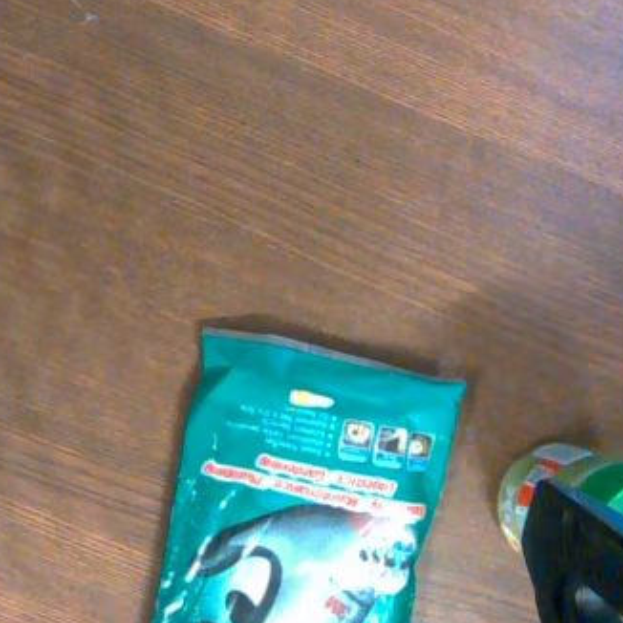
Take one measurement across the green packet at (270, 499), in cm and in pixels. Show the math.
Real size ~ 12.8 cm
Edge pixels: (178, 482), (426, 528)
Apparent size = sqrt((426 - 178)**2 + (528 - 482)**2) = 252 px
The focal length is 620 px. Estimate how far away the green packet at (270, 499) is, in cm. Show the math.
Distance = focal length * real size / apparent size = 620 * 12.8 / 252 = 31.5 cm
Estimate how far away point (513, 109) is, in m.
0.358
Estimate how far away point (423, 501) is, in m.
0.313
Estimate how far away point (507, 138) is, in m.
0.356
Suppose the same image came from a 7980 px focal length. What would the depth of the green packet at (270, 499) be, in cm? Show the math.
Distance = focal length * real size / apparent size = 7980 * 12.8 / 252 = 405.3 cm
